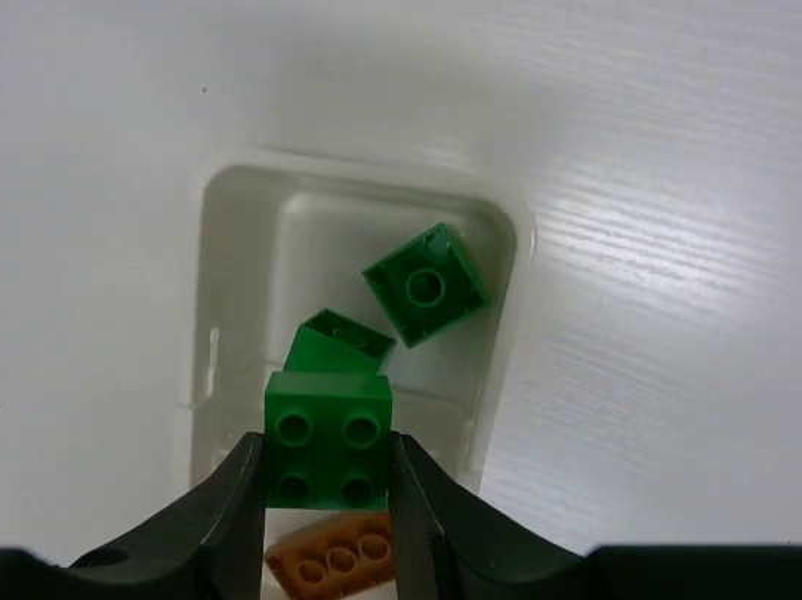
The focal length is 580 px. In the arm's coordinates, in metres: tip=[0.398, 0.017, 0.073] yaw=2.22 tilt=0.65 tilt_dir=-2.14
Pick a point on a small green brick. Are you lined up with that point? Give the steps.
Small green brick: at (330, 343)
Spot straight below the gripper: (328, 446)
Gap right in the image ≈ -0.014 m
Gap up in the image ≈ 0.014 m
Image right, in the arm's axes = (cos(yaw), sin(yaw)) = (cos(2.22), sin(2.22)) = (-0.605, 0.797)
Image up, in the arm's axes = (-sin(yaw), cos(yaw)) = (-0.797, -0.605)
Move = gap right × image right + gap up × image up = -0.014 × (-0.605, 0.797) + 0.014 × (-0.797, -0.605) = (-0.003, -0.020) m
Target = tip + move = (0.398, 0.017) + (-0.003, -0.020) = (0.395, -0.003) m
Distance to move = √((-0.003)² + (-0.020)²) = 0.02022 m
Lined up (within 0.02 m)? 0.02022 ≥ 0.02, so no
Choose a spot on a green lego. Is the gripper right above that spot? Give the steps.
Green lego: at (425, 284)
Spot straight below the gripper: (328, 446)
Gap right in the image ≈ 0.017 m
Gap up in the image ≈ 0.034 m
Image right, in the arm's axes = (cos(yaw), sin(yaw)) = (cos(2.22), sin(2.22)) = (-0.605, 0.797)
Image up, in the arm's axes = (-sin(yaw), cos(yaw)) = (-0.797, -0.605)
Move = gap right × image right + gap up × image up = 0.017 × (-0.605, 0.797) + 0.034 × (-0.797, -0.605) = (-0.037, -0.007) m
Target = tip + move = (0.398, 0.017) + (-0.037, -0.007) = (0.361, 0.010) m
Distance to move = √((-0.037)² + (-0.007)²) = 0.038 m
Lined up (within 0.02 m)? 0.038 ≥ 0.02, so no
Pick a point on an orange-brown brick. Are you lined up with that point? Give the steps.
Orange-brown brick: at (339, 557)
Spot straight below the gripper: (328, 446)
Gap right in the image ≈ -0.017 m
Gap up in the image ≈ -0.084 m
Image right, in the arm's axes = (cos(yaw), sin(yaw)) = (cos(2.22), sin(2.22)) = (-0.605, 0.797)
Image up, in the arm's axes = (-sin(yaw), cos(yaw)) = (-0.797, -0.605)
Move = gap right × image right + gap up × image up = -0.017 × (-0.605, 0.797) + (-0.084) × (-0.797, -0.605) = (0.077, 0.037) m
Target = tip + move = (0.398, 0.017) + (0.077, 0.037) = (0.475, 0.054) m
Distance to move = √(0.077² + 0.037²) = 0.085 m
Lined up (within 0.02 m)? 0.085 ≥ 0.02, so no
